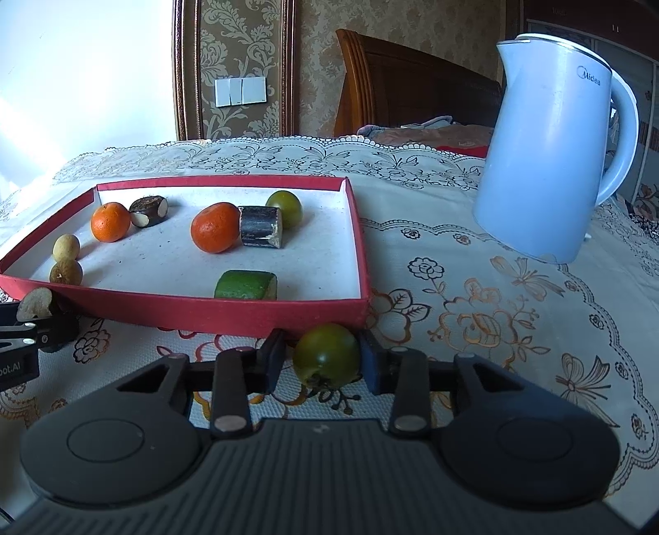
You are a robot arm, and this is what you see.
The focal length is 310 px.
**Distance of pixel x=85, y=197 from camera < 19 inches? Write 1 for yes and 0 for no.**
1

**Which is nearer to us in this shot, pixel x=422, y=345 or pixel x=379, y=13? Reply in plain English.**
Pixel x=422, y=345, it seems.

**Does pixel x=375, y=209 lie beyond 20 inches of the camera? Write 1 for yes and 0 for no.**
0

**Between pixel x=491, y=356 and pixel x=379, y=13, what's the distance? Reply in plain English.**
Around 57.1 inches, point to point.

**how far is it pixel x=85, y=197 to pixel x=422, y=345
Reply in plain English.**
~15.3 inches

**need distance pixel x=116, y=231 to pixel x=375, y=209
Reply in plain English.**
10.4 inches or so.

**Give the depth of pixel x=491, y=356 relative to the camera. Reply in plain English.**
That's 6.4 inches.

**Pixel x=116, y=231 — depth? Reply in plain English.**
The camera is 9.7 inches from pixel x=116, y=231.

